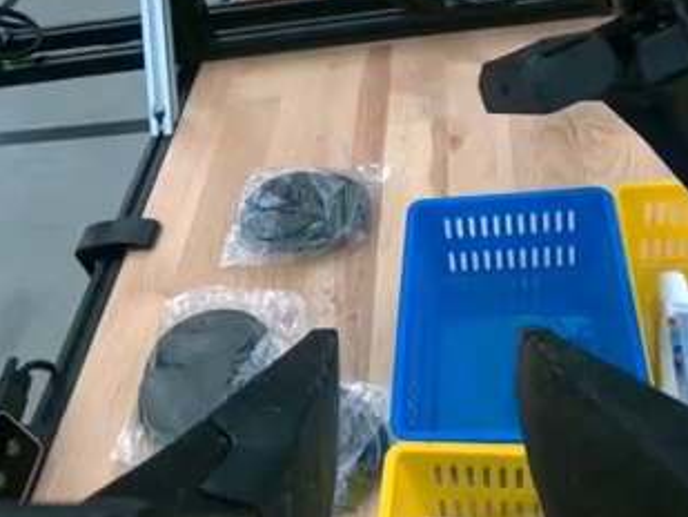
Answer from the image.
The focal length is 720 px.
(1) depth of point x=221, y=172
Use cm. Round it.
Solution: 56
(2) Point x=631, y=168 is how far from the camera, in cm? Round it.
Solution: 48
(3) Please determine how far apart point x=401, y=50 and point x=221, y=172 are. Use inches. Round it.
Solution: 8
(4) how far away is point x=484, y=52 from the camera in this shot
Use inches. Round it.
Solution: 24
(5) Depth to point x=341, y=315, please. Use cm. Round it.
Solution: 44
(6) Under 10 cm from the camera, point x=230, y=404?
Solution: Yes
